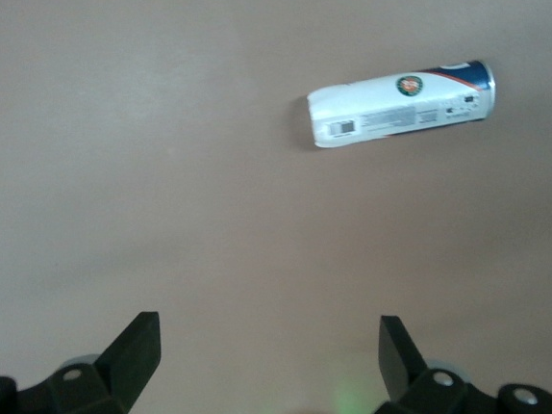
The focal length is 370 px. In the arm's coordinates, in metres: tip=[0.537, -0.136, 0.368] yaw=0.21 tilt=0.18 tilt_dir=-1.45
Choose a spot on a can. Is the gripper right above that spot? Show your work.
Can: pixel (447, 94)
Going straight down, the gripper lands at: (289, 168)
Gap right in the image ~ 0.186 m
Gap up in the image ~ 0.098 m
Image right, in the arm's axes = (cos(yaw), sin(yaw)) = (cos(0.21), sin(0.21)) = (0.978, 0.208)
Image up, in the arm's axes = (-sin(yaw), cos(yaw)) = (-0.208, 0.978)
Move = gap right * image right + gap up * image up = 0.186 * (0.978, 0.208) + 0.098 * (-0.208, 0.978) = (0.162, 0.135) m
New position = tip + move = (0.537, -0.136) + (0.162, 0.135) = (0.699, -0.001) m
Distance to move = sqrt(0.162**2 + 0.135**2) = 0.211 m
Lined up (within 0.02 m)? 0.211 >= 0.02, so no
